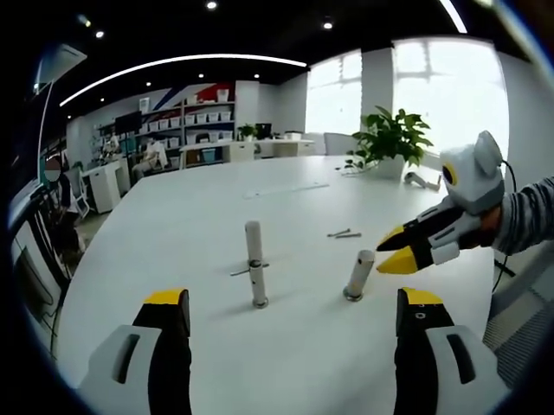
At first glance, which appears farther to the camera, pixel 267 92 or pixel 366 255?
pixel 267 92

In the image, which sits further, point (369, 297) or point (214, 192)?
point (214, 192)

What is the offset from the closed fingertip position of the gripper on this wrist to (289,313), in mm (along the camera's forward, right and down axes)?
(65, -3, 54)

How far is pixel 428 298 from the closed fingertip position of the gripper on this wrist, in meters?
0.087

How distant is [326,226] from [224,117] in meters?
5.165

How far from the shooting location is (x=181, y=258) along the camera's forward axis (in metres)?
0.250

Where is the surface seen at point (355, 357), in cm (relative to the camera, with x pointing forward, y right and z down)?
(12.6, 6.3, 14.0)

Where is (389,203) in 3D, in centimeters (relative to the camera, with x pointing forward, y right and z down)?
(49.4, 30.2, -2.5)

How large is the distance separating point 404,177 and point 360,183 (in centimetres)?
32.2

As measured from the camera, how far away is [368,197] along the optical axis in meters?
0.527

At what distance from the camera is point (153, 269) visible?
8.51 inches

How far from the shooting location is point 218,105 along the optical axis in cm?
425.7

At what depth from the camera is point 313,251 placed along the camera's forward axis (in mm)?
287

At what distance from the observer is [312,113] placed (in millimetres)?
4025

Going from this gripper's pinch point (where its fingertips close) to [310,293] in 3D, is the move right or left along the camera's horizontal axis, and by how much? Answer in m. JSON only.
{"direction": "right", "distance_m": 0.022}

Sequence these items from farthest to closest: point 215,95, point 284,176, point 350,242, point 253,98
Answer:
point 253,98
point 215,95
point 284,176
point 350,242

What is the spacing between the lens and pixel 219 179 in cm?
67.1

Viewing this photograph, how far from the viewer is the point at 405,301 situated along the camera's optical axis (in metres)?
0.079

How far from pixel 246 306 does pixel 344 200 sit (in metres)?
0.398

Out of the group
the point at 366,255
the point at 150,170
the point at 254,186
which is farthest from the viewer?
the point at 150,170

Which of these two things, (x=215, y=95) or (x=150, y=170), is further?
(x=215, y=95)

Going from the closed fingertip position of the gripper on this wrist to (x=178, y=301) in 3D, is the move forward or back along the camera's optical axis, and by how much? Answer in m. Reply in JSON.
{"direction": "back", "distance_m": 0.040}

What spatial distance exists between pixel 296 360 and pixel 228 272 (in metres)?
0.149

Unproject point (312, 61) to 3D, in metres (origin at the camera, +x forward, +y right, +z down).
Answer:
(3.456, 0.591, -3.796)

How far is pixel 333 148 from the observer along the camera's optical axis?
1.670 metres

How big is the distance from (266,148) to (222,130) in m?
1.434

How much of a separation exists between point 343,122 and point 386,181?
10.134ft
